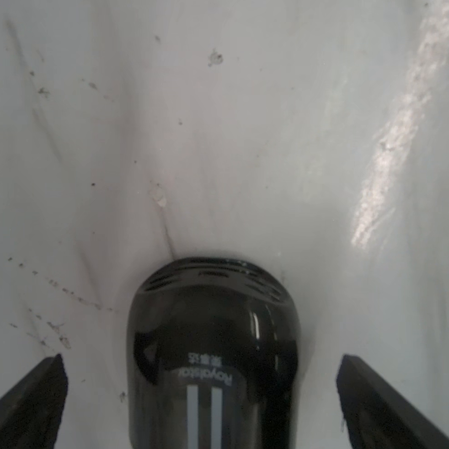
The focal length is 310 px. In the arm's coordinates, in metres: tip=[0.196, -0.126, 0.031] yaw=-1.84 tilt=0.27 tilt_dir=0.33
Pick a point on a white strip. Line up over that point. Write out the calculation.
White strip: pixel (215, 390)
Spot straight below the gripper: (203, 375)
Error right in the image ≈ 0.004 m
Error up in the image ≈ 0.001 m
Image right, in the arm's axes = (cos(yaw), sin(yaw)) = (cos(-1.84), sin(-1.84)) = (-0.266, -0.964)
Image up, in the arm's axes = (-sin(yaw), cos(yaw)) = (0.964, -0.266)
Move = error right * image right + error up * image up = 0.004 * (-0.266, -0.964) + 0.001 * (0.964, -0.266) = (0.000, -0.004) m
Target = tip + move = (0.196, -0.126) + (0.000, -0.004) = (0.196, -0.130) m
Distance to move = sqrt(0.000^2 + (-0.004)^2) = 0.004 m
Lined up before the move (within 0.02 m)? 0.004 < 0.02, so yes
